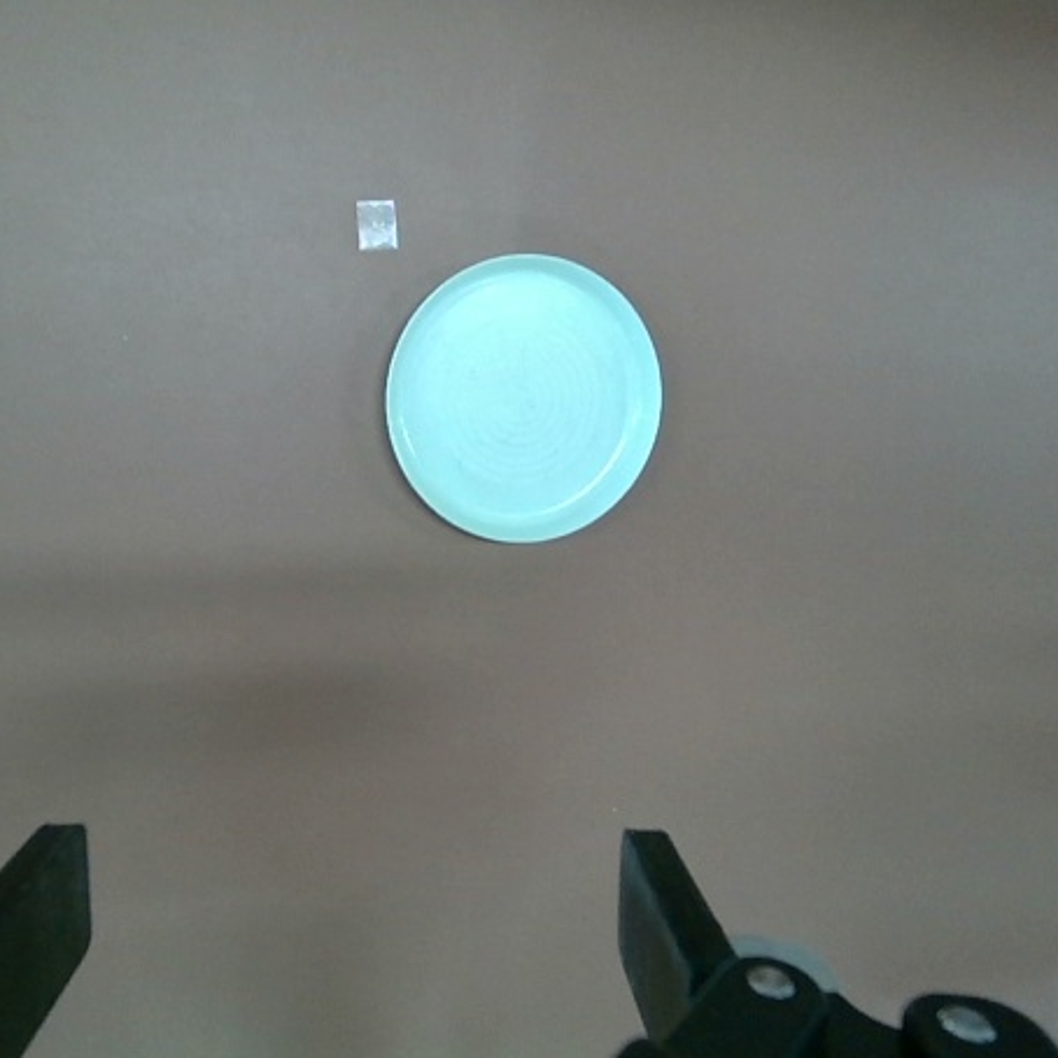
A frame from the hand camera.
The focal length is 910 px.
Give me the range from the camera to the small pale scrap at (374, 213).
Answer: 55.9 cm.
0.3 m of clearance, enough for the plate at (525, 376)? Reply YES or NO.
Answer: YES.
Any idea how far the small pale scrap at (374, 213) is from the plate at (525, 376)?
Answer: 14.1 cm.
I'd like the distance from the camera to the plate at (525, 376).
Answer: 59.3 cm.
